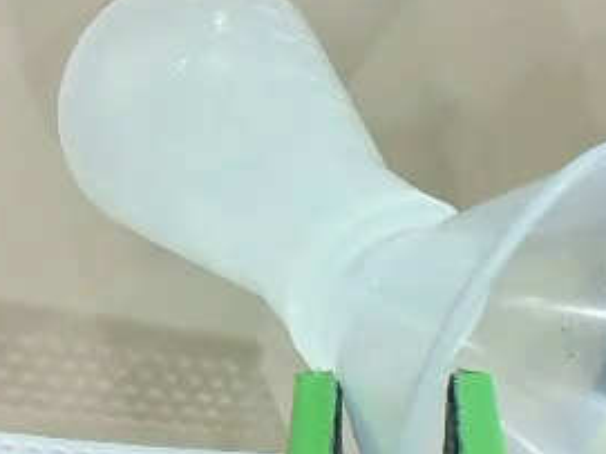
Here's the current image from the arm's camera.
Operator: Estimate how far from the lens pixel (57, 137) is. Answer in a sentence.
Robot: The range from the camera to pixel (57, 137) is 299 millimeters.
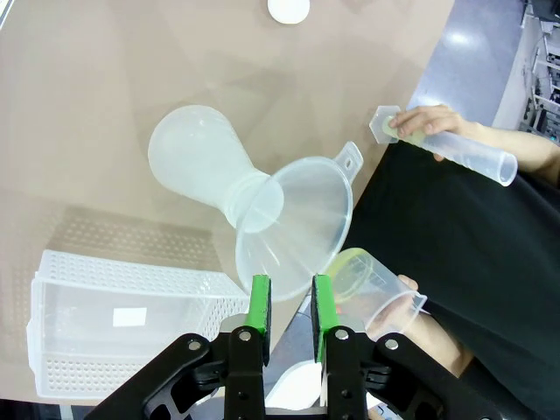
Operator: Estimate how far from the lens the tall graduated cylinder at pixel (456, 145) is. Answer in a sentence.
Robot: The range from the camera to the tall graduated cylinder at pixel (456, 145) is 372 millimeters.
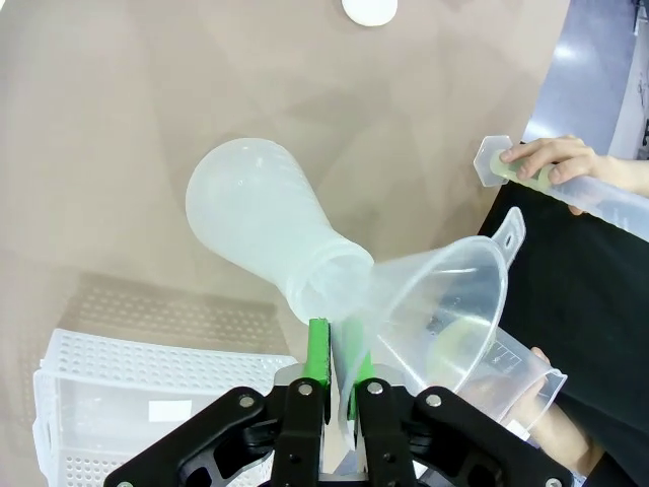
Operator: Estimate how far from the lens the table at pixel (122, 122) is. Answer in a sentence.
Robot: The range from the camera to the table at pixel (122, 122) is 239 millimeters.
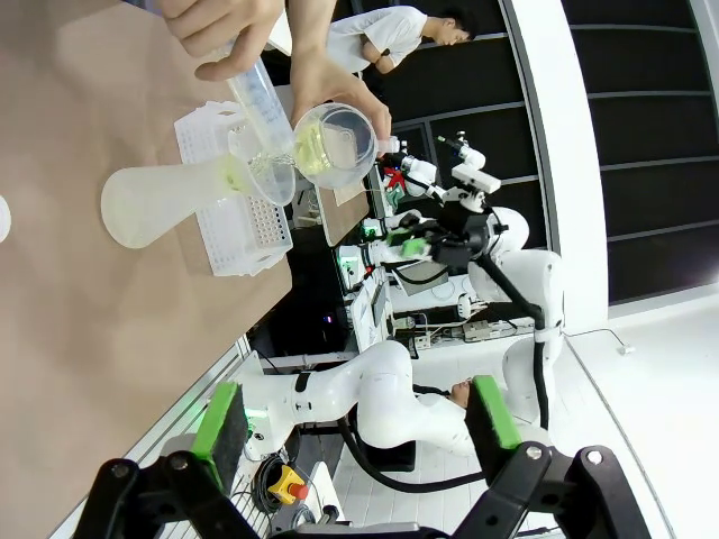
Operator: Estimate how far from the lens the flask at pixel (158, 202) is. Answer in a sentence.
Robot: The range from the camera to the flask at pixel (158, 202) is 417 millimeters.
